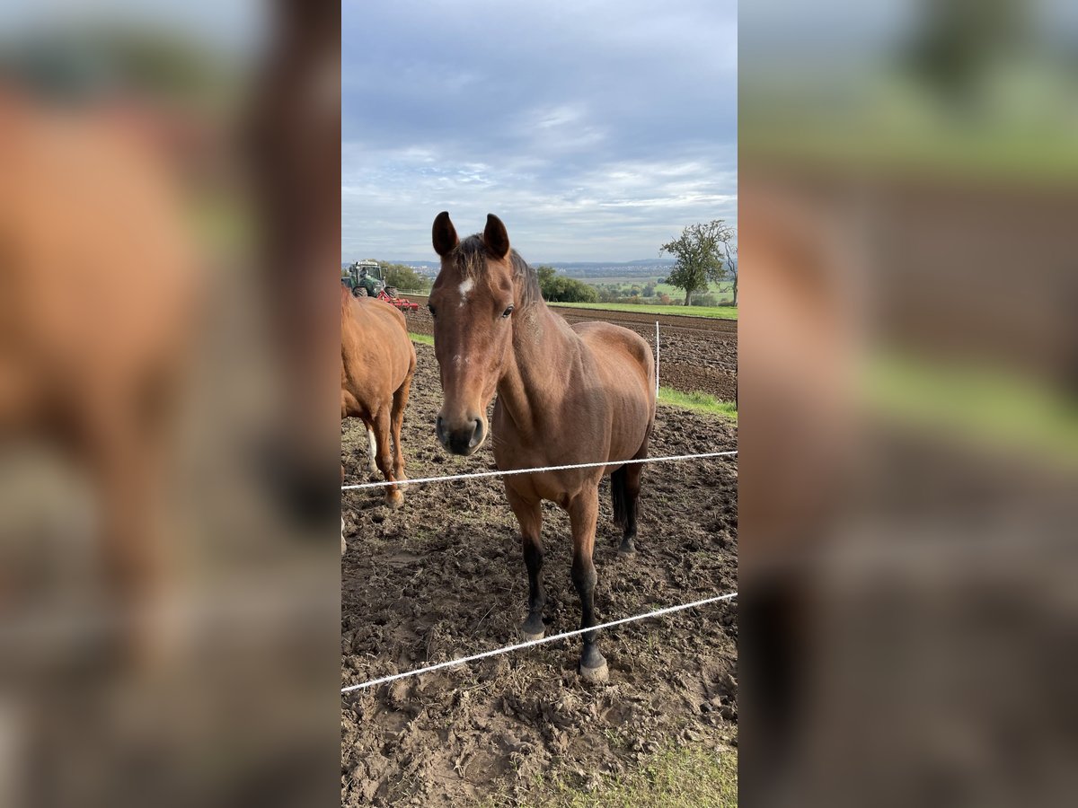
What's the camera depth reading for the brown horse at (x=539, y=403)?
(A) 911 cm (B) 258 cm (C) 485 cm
(B) 258 cm
